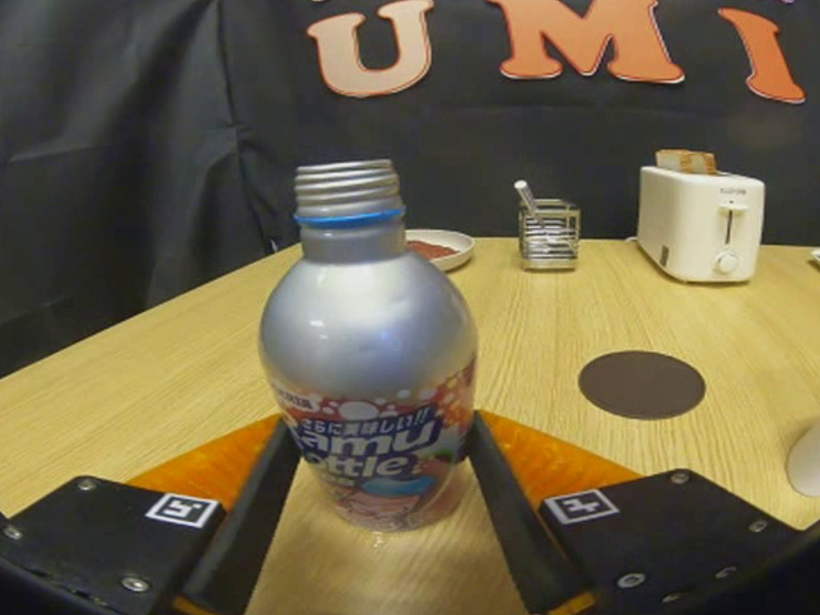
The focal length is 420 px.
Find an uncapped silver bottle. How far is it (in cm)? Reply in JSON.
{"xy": [368, 359], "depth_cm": 10.3}
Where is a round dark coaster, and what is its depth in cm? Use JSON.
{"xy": [641, 385], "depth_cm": 26.2}
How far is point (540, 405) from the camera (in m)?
0.273
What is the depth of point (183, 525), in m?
0.068
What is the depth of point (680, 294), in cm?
39.4
